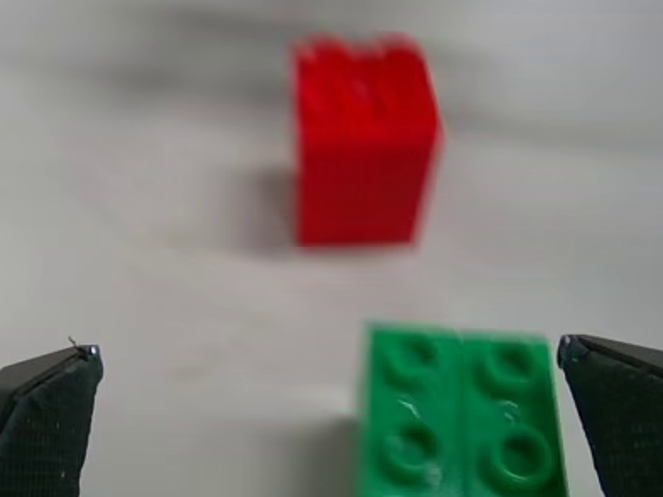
Would a ruler show the red cube as wider than 2 cm?
yes
How long is the red cube, as best you can tell?
around 4.6 cm
